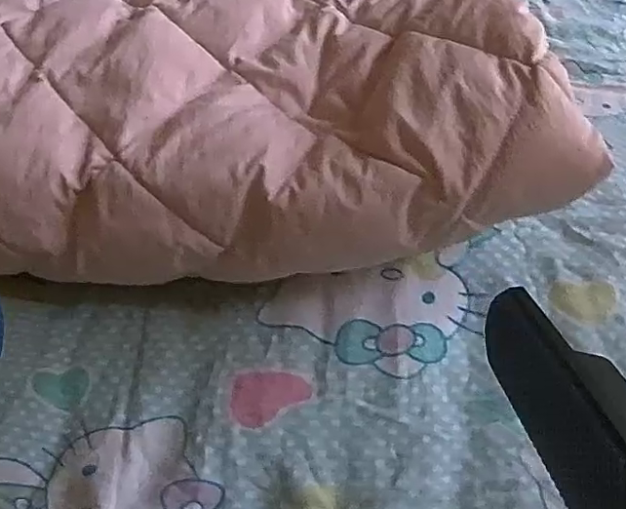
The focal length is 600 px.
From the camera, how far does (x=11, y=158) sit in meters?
0.247

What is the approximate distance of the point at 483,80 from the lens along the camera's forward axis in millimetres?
238

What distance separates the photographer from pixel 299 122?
260mm

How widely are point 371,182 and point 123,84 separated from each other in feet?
0.421

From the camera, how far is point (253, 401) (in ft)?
0.845

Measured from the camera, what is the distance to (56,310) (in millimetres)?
291

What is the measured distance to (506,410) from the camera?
0.811 feet

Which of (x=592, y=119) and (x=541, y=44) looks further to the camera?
(x=592, y=119)

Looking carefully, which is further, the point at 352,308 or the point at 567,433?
the point at 352,308

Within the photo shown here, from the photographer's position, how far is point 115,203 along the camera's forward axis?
0.800 ft

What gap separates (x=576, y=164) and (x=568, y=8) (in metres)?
0.339

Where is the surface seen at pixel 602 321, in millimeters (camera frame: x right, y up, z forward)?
(140, -38, 267)

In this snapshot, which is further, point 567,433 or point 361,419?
point 361,419

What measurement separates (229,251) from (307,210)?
4.0 centimetres

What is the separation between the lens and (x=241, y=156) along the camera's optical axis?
0.242 meters

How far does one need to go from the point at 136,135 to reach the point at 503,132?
6.17 inches

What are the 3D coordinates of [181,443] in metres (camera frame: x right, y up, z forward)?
(-0.053, -0.082, 0.244)

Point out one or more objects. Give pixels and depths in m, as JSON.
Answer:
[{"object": "bed", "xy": [347, 461], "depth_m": 0.238}]
